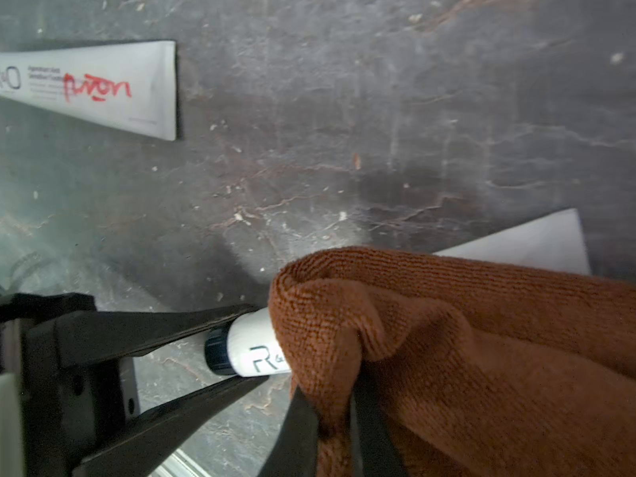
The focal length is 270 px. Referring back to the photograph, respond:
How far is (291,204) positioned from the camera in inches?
5.52

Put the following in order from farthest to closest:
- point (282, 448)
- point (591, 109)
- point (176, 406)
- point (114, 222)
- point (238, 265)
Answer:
point (114, 222), point (238, 265), point (176, 406), point (591, 109), point (282, 448)

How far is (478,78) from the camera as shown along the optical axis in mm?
94

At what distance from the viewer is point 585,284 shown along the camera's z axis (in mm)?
88

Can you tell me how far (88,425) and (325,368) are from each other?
0.120m

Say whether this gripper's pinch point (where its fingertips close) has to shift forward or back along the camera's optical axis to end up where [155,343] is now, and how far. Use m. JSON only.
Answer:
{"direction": "forward", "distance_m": 0.040}

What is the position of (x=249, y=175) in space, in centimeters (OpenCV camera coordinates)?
(-3.7, -3.2, 14.8)

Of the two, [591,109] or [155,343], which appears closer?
[591,109]

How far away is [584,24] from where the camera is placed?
7.9 cm

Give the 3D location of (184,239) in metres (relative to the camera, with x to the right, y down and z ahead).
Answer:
(-0.088, 0.000, 0.182)

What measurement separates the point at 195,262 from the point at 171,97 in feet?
0.310

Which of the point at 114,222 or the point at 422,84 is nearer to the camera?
the point at 422,84

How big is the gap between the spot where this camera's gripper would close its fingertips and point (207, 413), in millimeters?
73

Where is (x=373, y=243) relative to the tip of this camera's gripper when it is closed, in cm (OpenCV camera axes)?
(2.1, -4.7, 2.9)

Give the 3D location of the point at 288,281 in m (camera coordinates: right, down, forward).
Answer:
(-0.009, 0.013, 0.089)

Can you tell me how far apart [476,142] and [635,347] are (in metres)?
0.082

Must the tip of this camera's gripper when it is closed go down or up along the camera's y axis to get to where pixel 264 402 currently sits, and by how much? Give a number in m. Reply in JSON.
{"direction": "down", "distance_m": 0.053}

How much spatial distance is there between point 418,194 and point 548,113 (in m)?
0.049

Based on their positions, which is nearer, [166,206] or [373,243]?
[373,243]

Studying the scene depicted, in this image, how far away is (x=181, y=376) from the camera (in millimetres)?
217

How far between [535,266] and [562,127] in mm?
47

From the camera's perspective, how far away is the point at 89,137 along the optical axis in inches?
8.06

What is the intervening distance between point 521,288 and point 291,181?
10.7 centimetres

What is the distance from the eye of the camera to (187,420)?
0.127m

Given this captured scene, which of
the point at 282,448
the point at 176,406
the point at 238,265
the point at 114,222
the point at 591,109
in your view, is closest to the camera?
the point at 282,448

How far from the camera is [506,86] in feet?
0.299

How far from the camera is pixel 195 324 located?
14.2cm
